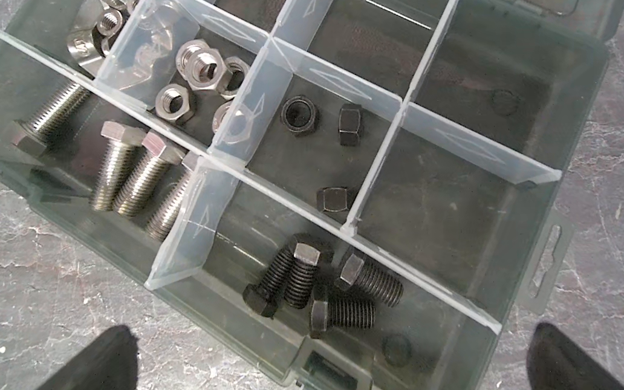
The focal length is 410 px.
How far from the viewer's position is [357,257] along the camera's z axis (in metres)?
0.213

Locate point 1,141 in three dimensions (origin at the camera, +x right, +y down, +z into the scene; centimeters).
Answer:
(-18.5, -3.2, 25.0)

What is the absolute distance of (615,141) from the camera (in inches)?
8.50

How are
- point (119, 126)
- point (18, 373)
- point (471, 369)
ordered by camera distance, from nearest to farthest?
1. point (471, 369)
2. point (119, 126)
3. point (18, 373)

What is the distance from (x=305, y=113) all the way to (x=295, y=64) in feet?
0.100

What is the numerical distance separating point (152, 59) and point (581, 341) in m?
0.275

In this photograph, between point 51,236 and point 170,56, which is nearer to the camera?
point 170,56

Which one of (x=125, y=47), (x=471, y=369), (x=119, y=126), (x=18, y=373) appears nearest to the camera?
(x=471, y=369)

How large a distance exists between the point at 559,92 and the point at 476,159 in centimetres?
6.3

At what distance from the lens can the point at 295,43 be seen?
0.725ft

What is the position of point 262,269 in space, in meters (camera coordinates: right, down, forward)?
(-0.028, 0.038, 0.244)

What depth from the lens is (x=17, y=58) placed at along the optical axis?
0.791ft

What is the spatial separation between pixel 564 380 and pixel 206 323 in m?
0.154

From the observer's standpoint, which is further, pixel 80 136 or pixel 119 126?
pixel 80 136

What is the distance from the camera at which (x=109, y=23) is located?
10.06 inches

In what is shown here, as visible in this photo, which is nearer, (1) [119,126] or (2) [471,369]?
(2) [471,369]

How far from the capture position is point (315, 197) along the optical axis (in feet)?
0.792

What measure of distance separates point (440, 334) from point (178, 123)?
18.9cm

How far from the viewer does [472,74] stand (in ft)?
0.748

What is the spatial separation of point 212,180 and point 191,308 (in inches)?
2.22

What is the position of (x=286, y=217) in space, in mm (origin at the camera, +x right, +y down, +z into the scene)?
(-14, 10, 244)

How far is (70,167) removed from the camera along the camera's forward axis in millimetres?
270

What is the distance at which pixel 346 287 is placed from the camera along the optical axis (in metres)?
0.220
